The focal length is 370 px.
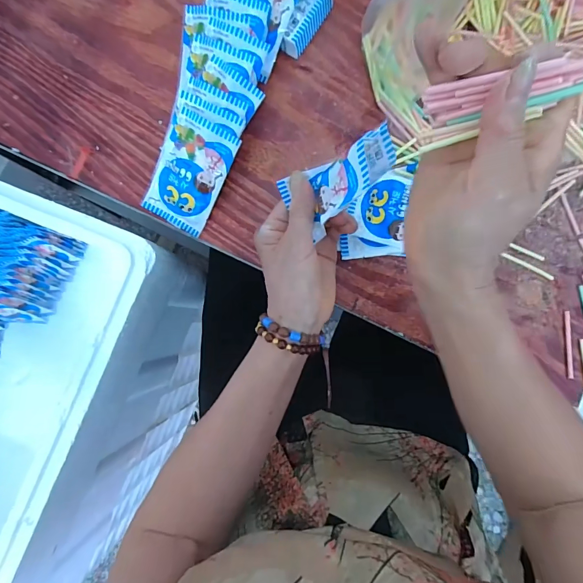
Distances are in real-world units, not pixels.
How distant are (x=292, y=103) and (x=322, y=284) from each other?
0.199 metres

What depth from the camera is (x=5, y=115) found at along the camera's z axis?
39.5 cm

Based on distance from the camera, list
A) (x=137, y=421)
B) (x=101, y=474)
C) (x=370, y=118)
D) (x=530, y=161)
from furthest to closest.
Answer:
(x=137, y=421), (x=101, y=474), (x=370, y=118), (x=530, y=161)

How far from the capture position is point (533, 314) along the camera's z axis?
14.20 inches

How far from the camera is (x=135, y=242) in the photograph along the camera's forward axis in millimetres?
364

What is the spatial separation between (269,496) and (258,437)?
0.276 ft

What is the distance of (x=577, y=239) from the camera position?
361 mm

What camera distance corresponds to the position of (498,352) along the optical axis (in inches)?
9.31

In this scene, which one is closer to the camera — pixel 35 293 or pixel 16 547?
pixel 16 547

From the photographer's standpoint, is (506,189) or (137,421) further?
(137,421)

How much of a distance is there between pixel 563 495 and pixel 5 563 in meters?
0.473

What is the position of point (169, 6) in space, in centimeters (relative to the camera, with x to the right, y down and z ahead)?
(-13.0, -30.3, 39.3)

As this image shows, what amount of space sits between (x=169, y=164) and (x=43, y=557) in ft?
1.394

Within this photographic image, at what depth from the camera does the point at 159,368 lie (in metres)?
0.507

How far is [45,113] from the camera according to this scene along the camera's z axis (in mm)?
393

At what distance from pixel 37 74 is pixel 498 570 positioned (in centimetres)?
71.7

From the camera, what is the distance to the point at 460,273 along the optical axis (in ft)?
0.702

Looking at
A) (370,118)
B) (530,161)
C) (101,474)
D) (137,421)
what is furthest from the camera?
(137,421)

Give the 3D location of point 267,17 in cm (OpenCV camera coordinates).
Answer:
(-2.3, -25.8, 34.9)

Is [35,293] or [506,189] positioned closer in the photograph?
[506,189]

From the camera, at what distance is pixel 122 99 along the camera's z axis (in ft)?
1.288

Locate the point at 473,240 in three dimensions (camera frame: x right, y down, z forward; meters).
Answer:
(0.099, -0.028, 0.202)

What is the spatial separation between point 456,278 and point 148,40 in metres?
0.400
